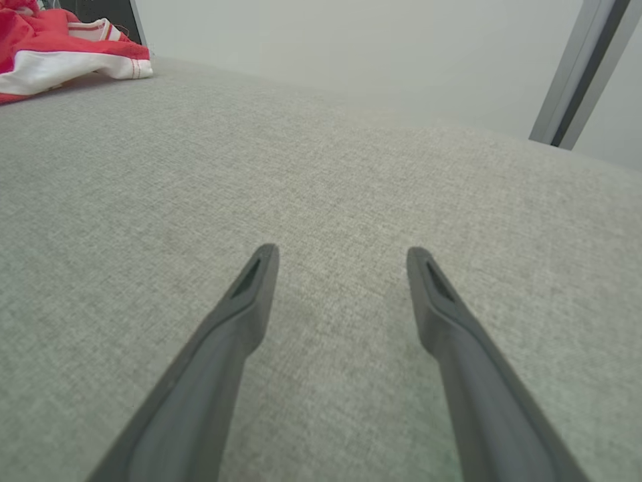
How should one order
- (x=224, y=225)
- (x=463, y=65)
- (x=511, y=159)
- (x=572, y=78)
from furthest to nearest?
1. (x=463, y=65)
2. (x=572, y=78)
3. (x=511, y=159)
4. (x=224, y=225)

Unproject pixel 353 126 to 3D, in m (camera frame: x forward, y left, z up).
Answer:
(0.230, -0.023, 0.081)

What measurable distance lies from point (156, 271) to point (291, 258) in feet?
0.164

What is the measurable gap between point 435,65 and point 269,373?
55.7 cm

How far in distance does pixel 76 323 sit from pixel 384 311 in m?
0.101

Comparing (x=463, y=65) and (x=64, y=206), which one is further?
(x=463, y=65)

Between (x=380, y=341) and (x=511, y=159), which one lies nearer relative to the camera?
(x=380, y=341)

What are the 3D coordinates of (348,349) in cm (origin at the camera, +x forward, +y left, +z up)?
(10.0, -0.9, -3.3)

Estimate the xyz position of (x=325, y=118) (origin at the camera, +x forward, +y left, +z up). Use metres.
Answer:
(0.244, -0.003, 0.092)

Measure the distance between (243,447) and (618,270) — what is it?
0.152 metres

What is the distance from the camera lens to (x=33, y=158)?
0.193 m

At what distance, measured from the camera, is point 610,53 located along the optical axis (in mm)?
375

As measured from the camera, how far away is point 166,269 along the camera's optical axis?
126 mm

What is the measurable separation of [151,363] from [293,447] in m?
0.049

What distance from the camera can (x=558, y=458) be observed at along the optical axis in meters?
0.048

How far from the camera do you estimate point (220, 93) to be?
0.932 feet

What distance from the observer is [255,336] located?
0.086 metres

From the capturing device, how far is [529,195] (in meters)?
0.165

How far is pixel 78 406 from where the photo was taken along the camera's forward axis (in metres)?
0.091

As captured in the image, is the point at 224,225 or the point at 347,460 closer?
the point at 347,460

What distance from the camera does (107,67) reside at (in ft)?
0.954

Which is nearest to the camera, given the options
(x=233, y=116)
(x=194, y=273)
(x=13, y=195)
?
(x=194, y=273)

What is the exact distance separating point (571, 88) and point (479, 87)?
12.4 cm
